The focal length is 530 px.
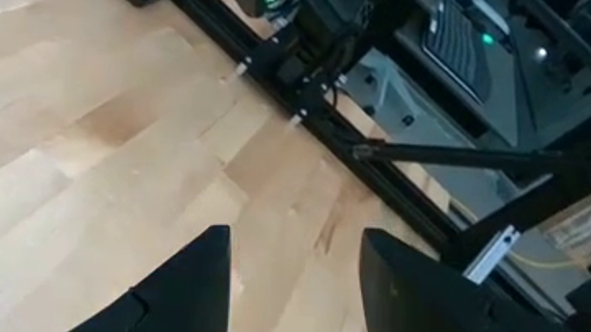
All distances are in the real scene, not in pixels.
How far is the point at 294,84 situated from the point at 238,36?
0.11 meters

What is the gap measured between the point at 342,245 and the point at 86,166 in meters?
0.33

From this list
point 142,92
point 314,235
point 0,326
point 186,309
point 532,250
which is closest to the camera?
point 186,309

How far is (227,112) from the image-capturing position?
2.224ft

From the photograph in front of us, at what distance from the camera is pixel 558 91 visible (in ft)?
11.50

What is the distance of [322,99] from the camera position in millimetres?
800

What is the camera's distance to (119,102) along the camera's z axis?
0.56 meters

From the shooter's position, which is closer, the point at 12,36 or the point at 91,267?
the point at 91,267

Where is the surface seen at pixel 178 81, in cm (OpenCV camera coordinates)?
(-14.8, -10.6, 65.2)

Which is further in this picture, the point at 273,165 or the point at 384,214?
the point at 384,214

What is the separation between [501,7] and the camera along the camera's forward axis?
345.5 cm

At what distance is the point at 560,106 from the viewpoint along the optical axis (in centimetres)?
353.9

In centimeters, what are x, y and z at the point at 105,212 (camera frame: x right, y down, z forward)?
(-17.3, 4.3, 46.9)

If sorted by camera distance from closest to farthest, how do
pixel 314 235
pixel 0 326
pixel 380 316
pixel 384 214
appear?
pixel 380 316 → pixel 0 326 → pixel 314 235 → pixel 384 214

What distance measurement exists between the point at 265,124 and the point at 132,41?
20.4 cm

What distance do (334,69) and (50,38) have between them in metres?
0.39

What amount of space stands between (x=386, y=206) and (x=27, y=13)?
1.779 ft

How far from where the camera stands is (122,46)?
2.029 feet

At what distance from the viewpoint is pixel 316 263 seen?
62.0 centimetres

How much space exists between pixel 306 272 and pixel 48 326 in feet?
0.97

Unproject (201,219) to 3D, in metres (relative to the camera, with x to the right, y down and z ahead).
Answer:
(-0.098, 0.055, 0.543)

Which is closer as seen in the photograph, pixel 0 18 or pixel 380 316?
pixel 380 316

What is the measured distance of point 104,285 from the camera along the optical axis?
0.43 metres
